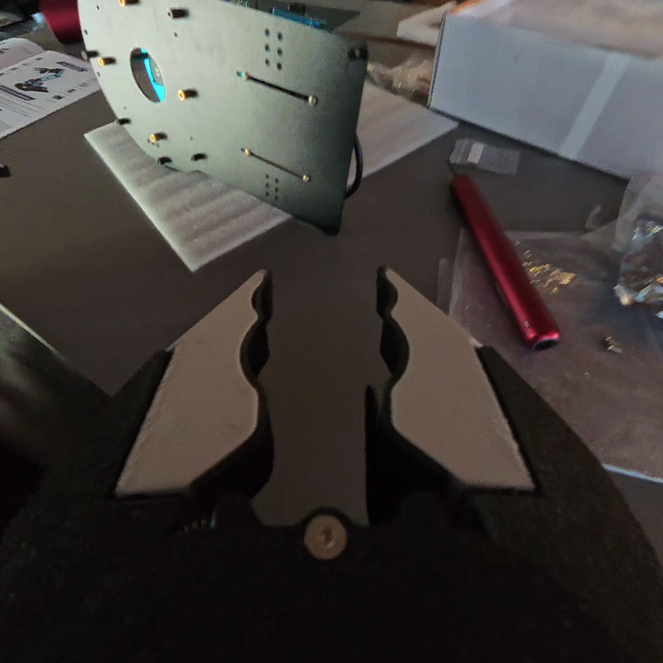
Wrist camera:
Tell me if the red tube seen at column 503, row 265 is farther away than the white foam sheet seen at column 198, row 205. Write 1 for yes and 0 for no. 0
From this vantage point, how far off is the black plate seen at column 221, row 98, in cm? 26.2 cm from the camera.
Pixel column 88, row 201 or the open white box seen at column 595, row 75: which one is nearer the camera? The nearer one is the open white box seen at column 595, row 75.
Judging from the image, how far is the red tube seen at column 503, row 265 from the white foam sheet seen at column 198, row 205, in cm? Roughly 25.6 cm in a straight line.
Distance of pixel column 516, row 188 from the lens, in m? 0.305 m from the camera.
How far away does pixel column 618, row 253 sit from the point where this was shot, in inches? Maybe 10.0 in.
